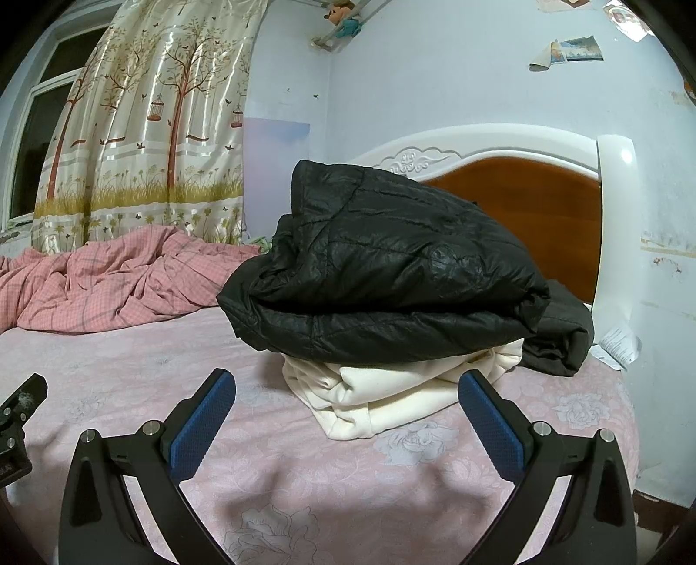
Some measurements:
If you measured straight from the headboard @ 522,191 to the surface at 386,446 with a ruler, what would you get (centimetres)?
Somewhere around 62.8 centimetres.
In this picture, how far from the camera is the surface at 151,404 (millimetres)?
241 millimetres, roughly.
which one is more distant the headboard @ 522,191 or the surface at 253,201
That would be the surface at 253,201.
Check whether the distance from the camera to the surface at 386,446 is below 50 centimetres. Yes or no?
Yes
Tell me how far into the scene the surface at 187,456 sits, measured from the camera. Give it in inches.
Roughly 2.4 inches.
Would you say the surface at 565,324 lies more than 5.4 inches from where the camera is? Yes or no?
Yes
